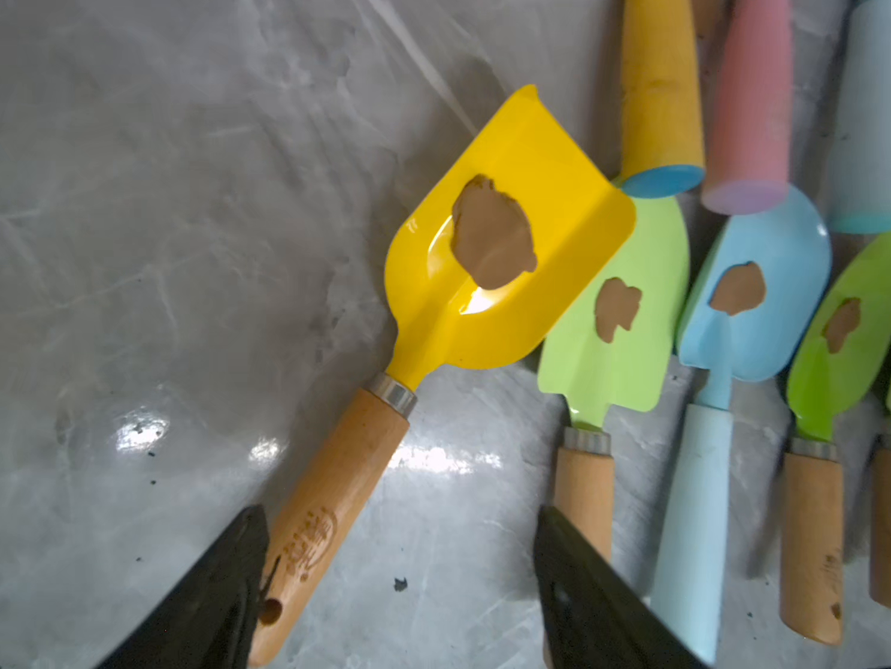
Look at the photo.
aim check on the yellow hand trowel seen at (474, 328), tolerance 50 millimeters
Yes
